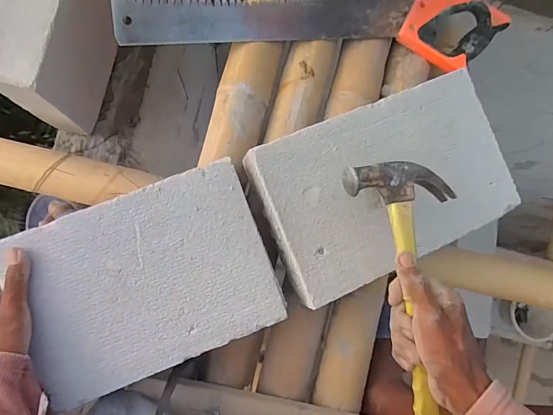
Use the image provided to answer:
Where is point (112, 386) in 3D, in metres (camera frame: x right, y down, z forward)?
(-0.179, 0.195, 0.405)

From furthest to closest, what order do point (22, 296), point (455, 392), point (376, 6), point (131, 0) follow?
point (376, 6) > point (131, 0) > point (22, 296) > point (455, 392)

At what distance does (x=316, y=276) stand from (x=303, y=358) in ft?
0.502

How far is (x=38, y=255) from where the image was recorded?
1.329 feet

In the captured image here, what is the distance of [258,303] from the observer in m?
0.431

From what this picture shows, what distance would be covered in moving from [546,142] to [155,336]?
1814 mm

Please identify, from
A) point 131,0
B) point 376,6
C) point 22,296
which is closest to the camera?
point 22,296

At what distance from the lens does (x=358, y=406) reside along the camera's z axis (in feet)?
1.707

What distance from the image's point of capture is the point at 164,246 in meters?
0.423

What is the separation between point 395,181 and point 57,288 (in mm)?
377

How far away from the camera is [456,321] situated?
13.72 inches

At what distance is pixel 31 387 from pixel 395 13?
649mm

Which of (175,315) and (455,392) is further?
(175,315)

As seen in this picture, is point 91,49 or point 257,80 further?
point 91,49

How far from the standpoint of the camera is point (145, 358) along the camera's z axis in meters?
0.412

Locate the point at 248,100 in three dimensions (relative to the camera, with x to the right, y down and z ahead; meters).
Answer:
(-0.038, -0.144, 0.524)

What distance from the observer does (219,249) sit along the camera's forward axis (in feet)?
1.412

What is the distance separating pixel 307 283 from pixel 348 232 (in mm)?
78

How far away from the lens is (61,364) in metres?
0.405

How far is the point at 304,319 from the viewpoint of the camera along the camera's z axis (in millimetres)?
516

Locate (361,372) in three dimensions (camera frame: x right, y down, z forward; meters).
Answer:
(0.117, 0.229, 0.523)

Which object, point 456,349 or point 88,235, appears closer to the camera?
point 456,349

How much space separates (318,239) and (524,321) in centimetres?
183.8
